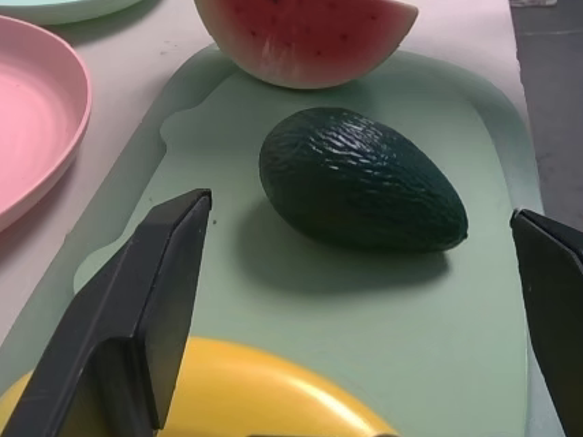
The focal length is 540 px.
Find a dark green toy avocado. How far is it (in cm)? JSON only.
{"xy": [342, 175], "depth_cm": 22.8}
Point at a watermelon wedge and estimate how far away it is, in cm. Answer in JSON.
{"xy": [324, 34], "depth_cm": 29.9}
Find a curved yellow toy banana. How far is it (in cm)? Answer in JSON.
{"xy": [239, 392], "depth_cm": 16.7}
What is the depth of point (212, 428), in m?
0.162
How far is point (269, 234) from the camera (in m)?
0.259
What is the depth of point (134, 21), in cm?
38.3
